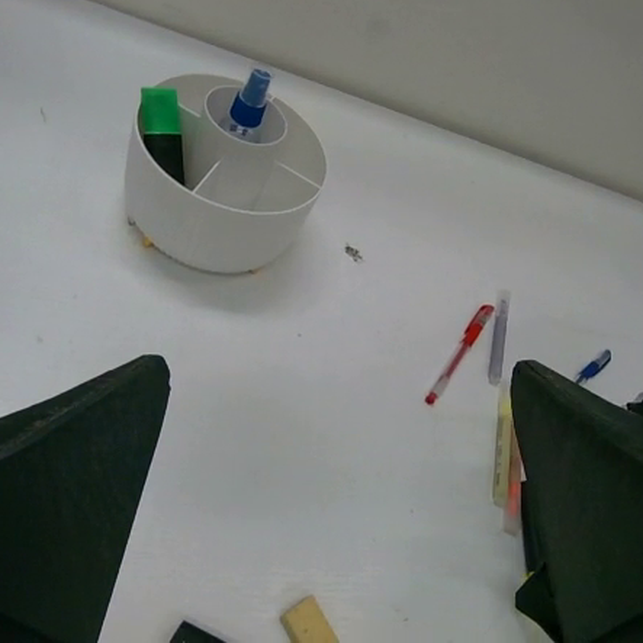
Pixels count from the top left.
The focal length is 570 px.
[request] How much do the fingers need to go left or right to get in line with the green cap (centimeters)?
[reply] Left 13.8 centimetres.
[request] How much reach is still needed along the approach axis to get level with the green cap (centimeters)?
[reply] 28.6 centimetres.
